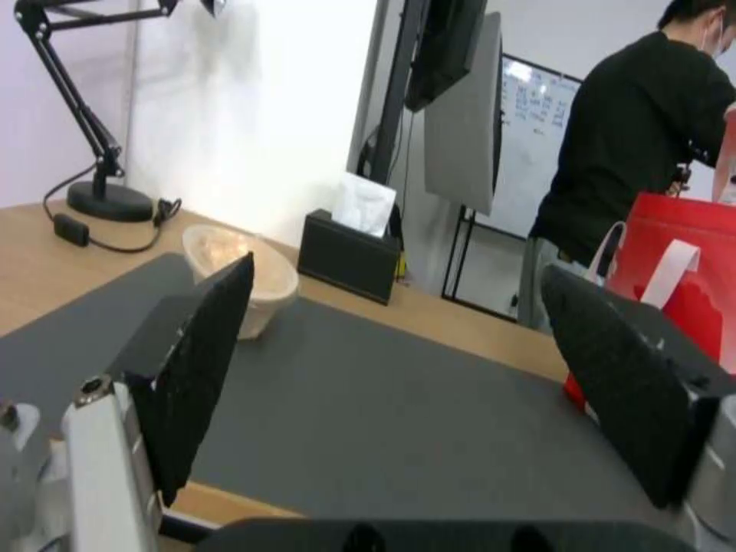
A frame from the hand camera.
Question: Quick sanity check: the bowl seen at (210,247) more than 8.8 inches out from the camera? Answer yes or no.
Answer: Yes

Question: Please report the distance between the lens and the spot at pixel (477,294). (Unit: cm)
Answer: I'd estimate 317.3 centimeters.

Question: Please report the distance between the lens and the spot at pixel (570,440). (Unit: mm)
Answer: That's 512 millimeters.

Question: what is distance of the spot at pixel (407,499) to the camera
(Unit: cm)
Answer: Somewhere near 33.6 centimeters.

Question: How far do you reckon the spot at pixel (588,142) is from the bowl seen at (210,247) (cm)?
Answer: About 128.8 centimeters apart.

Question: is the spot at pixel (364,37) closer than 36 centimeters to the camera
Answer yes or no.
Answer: No

